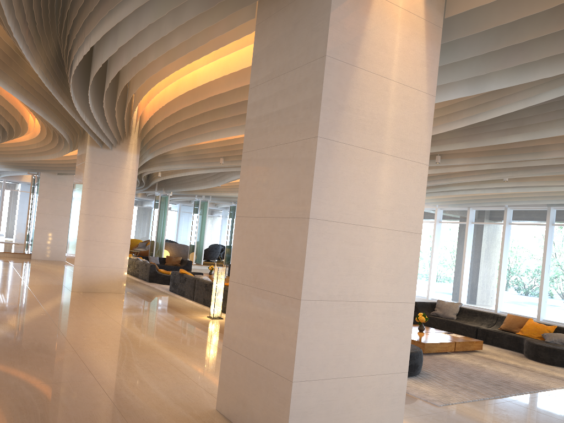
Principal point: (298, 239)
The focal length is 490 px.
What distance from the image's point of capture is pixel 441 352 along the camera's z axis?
8.51m

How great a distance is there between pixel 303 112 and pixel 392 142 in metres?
0.82

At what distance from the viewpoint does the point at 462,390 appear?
20.6ft

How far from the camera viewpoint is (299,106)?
156 inches

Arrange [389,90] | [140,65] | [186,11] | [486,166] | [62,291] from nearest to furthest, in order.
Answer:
[389,90], [186,11], [140,65], [486,166], [62,291]

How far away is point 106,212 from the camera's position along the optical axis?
12.0 meters

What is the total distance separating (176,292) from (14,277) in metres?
4.42

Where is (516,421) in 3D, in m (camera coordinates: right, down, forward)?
(2.36, 1.97, 5.30)

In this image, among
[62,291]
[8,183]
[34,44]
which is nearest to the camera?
[34,44]

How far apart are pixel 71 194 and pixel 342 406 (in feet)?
63.5

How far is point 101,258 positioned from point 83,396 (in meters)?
7.87

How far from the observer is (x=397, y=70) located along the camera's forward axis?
415cm

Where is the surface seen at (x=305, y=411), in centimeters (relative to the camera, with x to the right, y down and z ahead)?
(5, 133, 378)

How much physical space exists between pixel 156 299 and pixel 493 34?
9511mm

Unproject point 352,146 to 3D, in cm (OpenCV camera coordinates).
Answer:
(43, -75, 391)

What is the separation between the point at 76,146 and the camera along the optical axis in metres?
13.0

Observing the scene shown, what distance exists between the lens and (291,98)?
409 centimetres

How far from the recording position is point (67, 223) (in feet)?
66.6

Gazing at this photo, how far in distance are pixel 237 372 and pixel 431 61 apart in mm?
3304

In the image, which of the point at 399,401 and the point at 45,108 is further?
the point at 45,108

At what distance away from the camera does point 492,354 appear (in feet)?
29.5

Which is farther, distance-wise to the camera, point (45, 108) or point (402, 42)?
point (45, 108)

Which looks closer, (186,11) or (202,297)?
(186,11)
